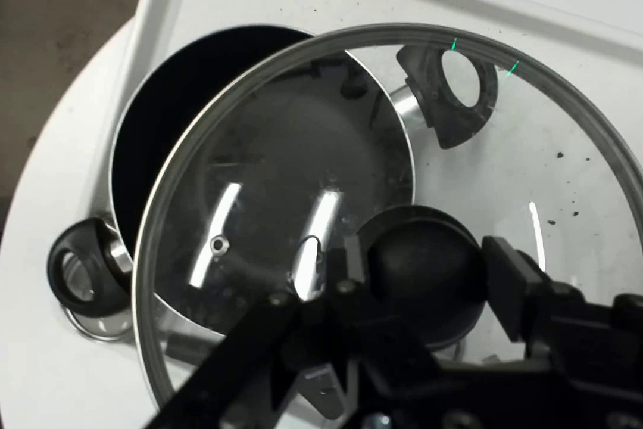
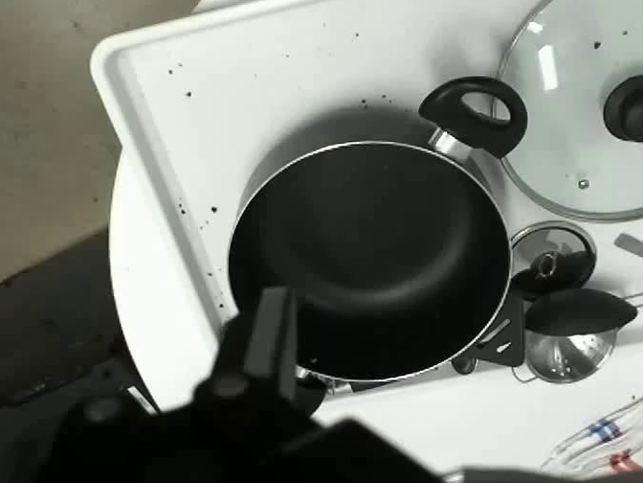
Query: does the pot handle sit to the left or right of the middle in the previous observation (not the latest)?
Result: left
